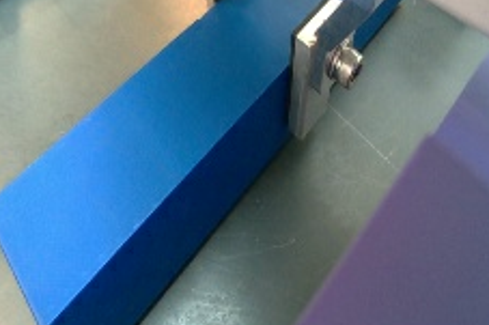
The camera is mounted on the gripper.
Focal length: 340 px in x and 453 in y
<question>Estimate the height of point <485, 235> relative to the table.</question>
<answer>3.9 inches</answer>
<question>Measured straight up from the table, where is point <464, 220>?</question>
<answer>3.9 inches</answer>
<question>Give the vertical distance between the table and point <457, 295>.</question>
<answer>3.9 inches</answer>
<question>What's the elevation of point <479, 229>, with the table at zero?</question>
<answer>3.9 inches</answer>
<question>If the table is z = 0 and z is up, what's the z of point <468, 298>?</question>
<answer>3.9 inches</answer>
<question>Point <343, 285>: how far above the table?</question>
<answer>3.9 inches</answer>
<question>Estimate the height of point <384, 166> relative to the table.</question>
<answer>0.0 inches</answer>
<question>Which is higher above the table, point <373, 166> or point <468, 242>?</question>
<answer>Point <468, 242></answer>
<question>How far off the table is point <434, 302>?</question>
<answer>3.9 inches</answer>
